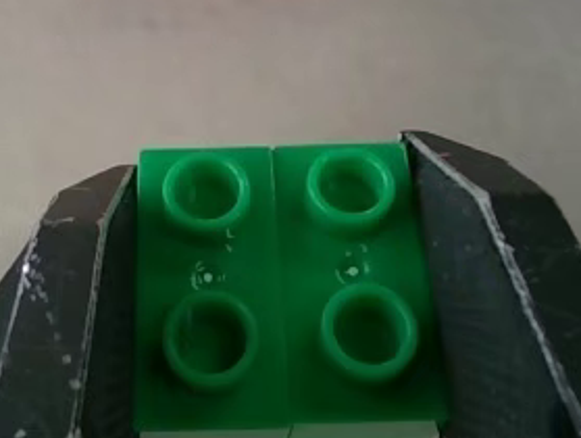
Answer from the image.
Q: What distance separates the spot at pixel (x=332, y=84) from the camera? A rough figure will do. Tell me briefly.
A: 14 centimeters, roughly.
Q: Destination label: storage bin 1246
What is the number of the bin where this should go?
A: It should go in storage bin 1246.
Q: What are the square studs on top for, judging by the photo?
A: The studs are round, not square.
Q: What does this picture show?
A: Green plastic with four raised studs is held between two dark, scuffed gripper jaws against a plain, pale background.
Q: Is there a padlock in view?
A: No, there is no padlock in view.
